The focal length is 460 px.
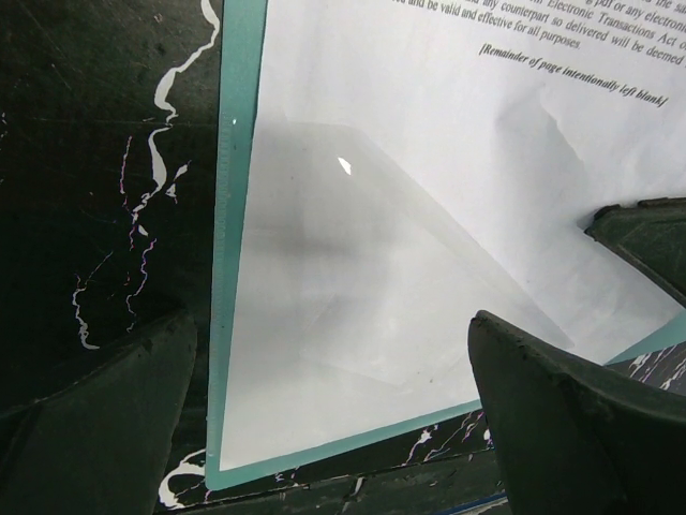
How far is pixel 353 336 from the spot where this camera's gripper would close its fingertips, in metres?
0.043

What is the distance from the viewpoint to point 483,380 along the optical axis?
133 millimetres

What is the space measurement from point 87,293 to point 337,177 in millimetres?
81

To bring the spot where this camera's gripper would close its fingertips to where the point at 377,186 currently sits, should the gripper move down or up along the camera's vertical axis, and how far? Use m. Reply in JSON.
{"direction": "up", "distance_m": 0.043}

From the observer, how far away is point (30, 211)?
112mm

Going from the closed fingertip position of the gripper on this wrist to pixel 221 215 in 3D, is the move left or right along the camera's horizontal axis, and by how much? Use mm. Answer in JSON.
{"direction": "left", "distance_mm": 31}

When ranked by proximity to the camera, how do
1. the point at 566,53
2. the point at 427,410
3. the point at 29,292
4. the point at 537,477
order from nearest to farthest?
1. the point at 537,477
2. the point at 29,292
3. the point at 566,53
4. the point at 427,410

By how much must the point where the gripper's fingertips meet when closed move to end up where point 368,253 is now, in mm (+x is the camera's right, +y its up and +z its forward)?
(14, 21, 21)

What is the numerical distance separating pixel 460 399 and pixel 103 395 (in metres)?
0.210

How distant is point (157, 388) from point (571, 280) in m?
0.201

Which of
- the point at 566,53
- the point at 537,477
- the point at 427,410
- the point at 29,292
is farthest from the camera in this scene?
the point at 427,410

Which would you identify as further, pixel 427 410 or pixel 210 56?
pixel 427 410

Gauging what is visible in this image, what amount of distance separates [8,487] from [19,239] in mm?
70

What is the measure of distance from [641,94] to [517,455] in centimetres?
13.5

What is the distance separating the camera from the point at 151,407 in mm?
113

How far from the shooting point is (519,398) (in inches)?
4.25

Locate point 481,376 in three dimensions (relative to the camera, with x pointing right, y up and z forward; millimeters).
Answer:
(41, -35, 136)

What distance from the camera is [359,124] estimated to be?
14.1 centimetres

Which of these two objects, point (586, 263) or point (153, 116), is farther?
point (586, 263)

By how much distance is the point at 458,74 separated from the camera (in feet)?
0.486

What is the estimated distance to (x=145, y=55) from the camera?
0.106m

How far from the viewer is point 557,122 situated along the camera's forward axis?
16.7 cm

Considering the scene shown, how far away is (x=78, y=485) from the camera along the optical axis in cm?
8.1

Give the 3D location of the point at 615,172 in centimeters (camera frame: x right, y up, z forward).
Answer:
(10.6, 3.3, 18.1)

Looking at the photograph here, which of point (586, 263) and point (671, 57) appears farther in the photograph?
point (586, 263)

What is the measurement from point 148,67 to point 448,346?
0.176 m

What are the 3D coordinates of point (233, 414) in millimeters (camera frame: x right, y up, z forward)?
(-43, -62, 181)
